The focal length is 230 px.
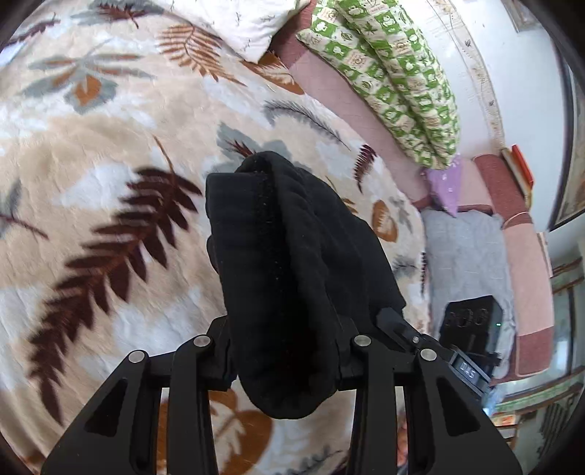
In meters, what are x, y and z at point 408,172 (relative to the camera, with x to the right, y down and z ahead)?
(0.396, -0.209, 0.599)

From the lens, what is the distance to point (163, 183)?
0.522 ft

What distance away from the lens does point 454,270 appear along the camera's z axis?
0.566 m

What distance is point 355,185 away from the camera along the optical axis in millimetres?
413

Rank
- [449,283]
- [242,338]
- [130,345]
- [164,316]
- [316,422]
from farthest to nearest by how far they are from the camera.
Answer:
[449,283] > [316,422] > [164,316] > [130,345] > [242,338]

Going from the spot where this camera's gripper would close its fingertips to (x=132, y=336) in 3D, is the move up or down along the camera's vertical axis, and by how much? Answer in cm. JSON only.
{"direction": "down", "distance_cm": 2.8}

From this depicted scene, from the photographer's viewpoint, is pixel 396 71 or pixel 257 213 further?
pixel 396 71

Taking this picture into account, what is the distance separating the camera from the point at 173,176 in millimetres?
168

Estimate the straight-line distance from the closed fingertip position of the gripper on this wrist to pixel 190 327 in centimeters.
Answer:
7.3

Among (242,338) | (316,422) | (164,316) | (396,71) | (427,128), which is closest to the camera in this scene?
(242,338)

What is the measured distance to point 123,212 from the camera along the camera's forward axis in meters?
0.131

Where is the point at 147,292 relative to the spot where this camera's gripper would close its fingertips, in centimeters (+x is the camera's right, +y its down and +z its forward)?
(-9.0, 0.1, 0.0)

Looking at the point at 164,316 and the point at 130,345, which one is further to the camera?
the point at 164,316

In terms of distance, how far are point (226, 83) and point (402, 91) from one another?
34.4 centimetres

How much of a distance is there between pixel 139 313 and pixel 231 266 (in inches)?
3.64

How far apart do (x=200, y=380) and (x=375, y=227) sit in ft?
1.393

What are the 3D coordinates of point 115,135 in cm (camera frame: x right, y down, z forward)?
(-13.5, -8.5, 13.2)

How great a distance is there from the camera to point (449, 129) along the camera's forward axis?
0.356m

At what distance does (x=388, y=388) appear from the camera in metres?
0.052

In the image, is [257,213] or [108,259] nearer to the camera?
[257,213]

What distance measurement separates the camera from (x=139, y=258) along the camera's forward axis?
13.3 cm

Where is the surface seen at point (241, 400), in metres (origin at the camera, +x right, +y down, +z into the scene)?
(-0.032, 0.131, 0.147)

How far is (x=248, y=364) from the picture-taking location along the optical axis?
0.243 feet

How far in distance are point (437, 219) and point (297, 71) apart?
26.04 inches

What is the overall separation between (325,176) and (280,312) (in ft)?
0.982

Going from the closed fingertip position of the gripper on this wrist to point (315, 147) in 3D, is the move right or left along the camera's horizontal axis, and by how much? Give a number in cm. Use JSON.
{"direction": "right", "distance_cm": 5.8}

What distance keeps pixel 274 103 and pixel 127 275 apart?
1.063 feet
